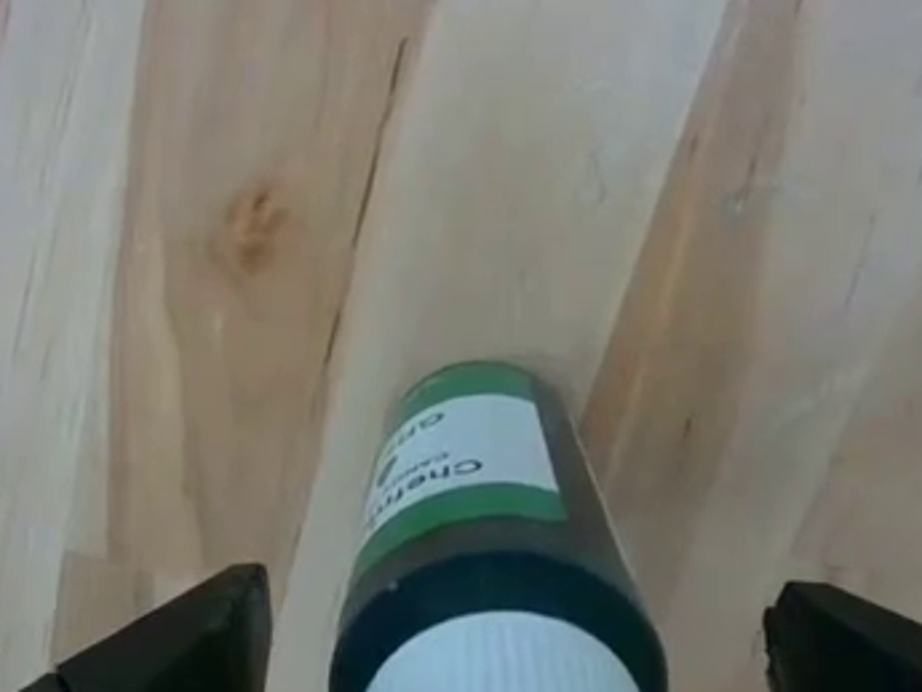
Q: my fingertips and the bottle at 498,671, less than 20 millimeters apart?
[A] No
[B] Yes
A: A
